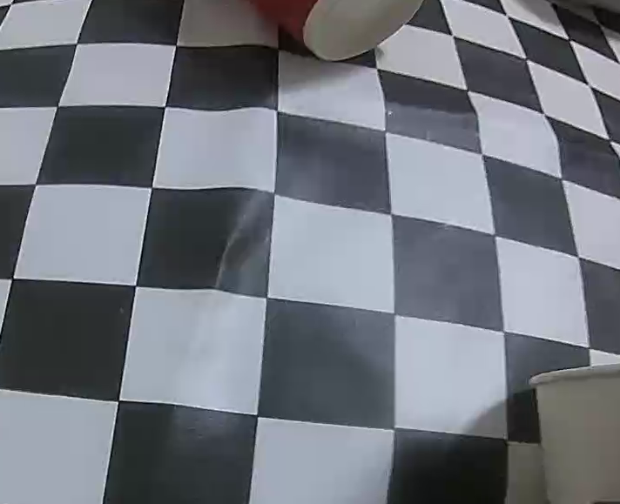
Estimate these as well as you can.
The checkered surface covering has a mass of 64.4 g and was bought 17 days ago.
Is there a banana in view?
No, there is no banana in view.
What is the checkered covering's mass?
Its mass is 64.4 g.
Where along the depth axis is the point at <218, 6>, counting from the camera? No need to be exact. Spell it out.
twenty-four centimetres
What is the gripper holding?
No gripper can be seen holding or touching anything in the photo.
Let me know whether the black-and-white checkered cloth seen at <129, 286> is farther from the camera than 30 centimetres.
no
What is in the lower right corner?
It is a white cup, partly cut off by the edge of the picture.
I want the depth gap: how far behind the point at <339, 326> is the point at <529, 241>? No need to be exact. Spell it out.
three centimetres
